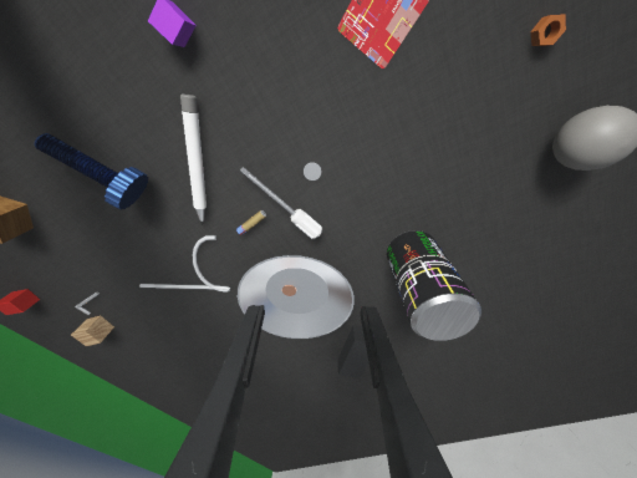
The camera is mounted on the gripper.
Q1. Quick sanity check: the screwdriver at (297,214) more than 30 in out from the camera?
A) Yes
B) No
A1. B) No

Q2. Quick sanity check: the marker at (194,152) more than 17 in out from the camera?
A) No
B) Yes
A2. A) No

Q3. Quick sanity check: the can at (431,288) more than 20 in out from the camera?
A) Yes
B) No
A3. B) No

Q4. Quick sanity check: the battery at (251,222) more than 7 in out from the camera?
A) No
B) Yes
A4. B) Yes

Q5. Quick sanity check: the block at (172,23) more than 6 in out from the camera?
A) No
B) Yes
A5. B) Yes

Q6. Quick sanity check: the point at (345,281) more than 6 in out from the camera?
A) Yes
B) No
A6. A) Yes

